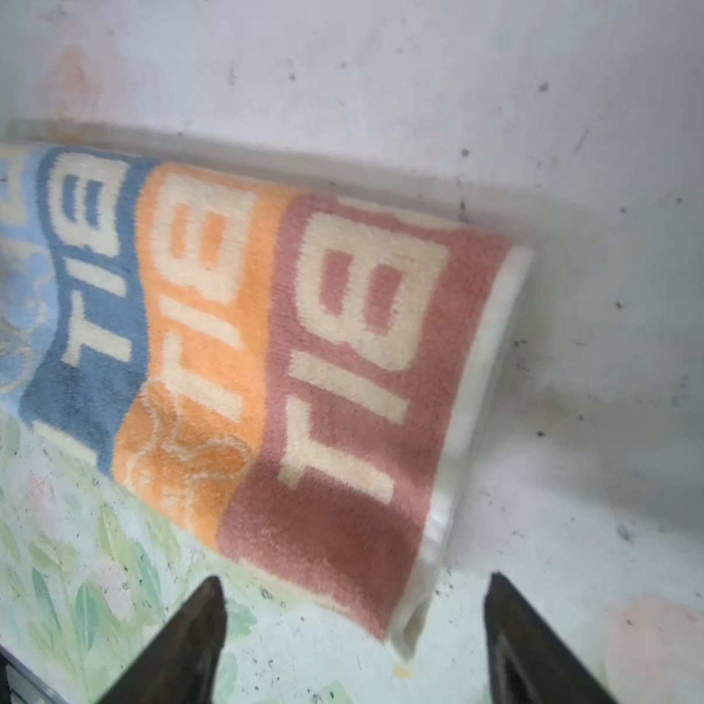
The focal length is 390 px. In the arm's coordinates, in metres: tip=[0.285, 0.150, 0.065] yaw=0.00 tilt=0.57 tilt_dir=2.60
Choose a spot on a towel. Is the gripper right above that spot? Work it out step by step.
Towel: pixel (244, 338)
Spot straight below the gripper: (399, 527)
Offset right in the image ≈ -0.054 m
Offset up in the image ≈ 0.053 m
Image right, in the arm's axes = (cos(yaw), sin(yaw)) = (cos(0.00), sin(0.00)) = (1.000, 0.000)
Image up, in the arm's axes = (-sin(yaw), cos(yaw)) = (0.000, 1.000)
Move = offset right · image right + offset up · image up = -0.054 · (1.000, 0.000) + 0.053 · (0.000, 1.000) = (-0.054, 0.053) m
Goal = tip + move = (0.285, 0.150) + (-0.054, 0.053) = (0.231, 0.203) m
Distance to move = √((-0.054)² + 0.053²) = 0.076 m
Lined up (within 0.02 m)? 0.076 ≥ 0.02, so no
